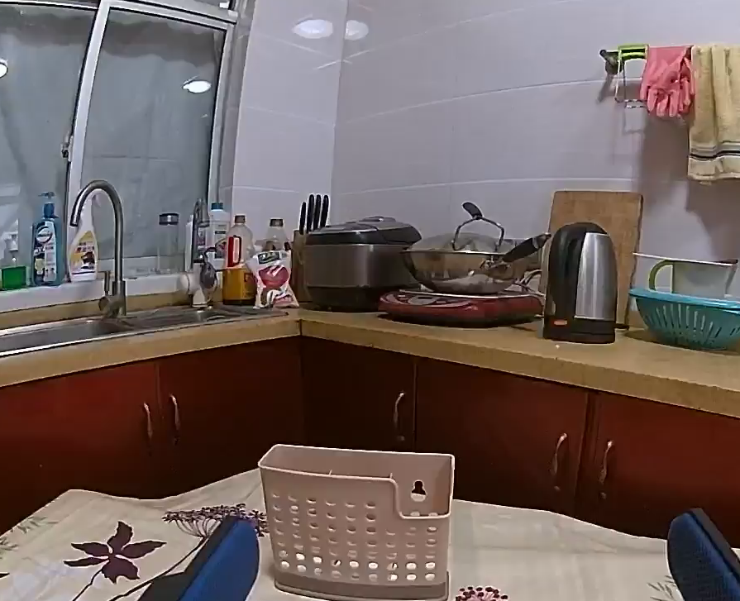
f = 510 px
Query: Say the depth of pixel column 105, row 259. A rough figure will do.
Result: Looks like 141cm.
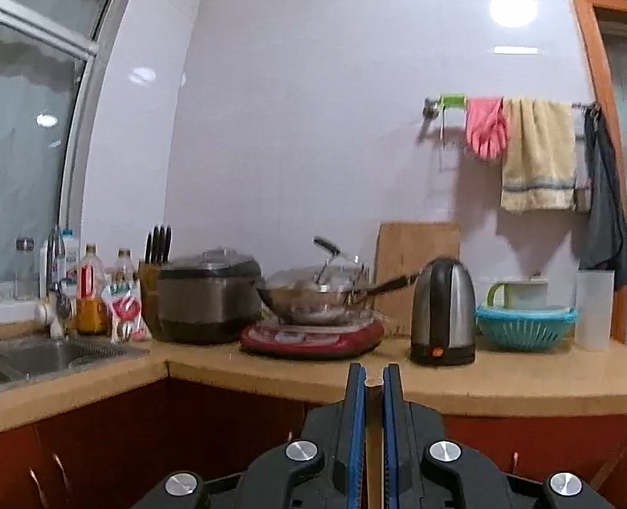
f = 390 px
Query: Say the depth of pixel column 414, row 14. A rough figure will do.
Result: Looks like 122cm.
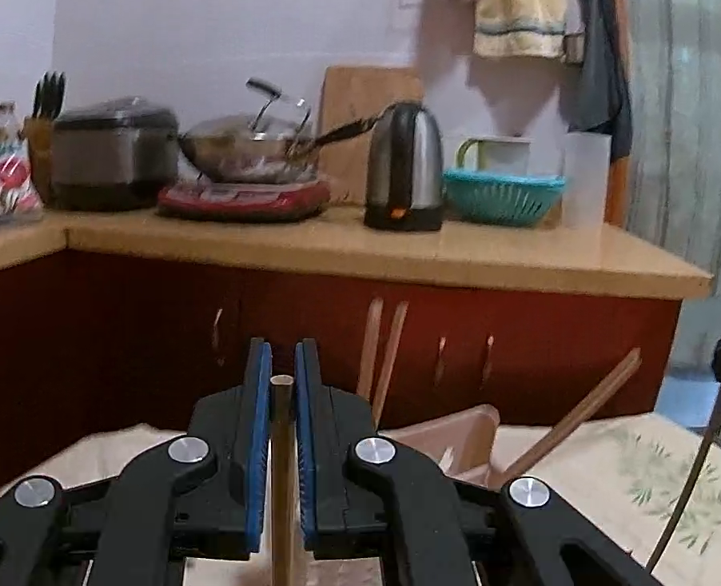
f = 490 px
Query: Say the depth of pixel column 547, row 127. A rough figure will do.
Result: Looks like 115cm.
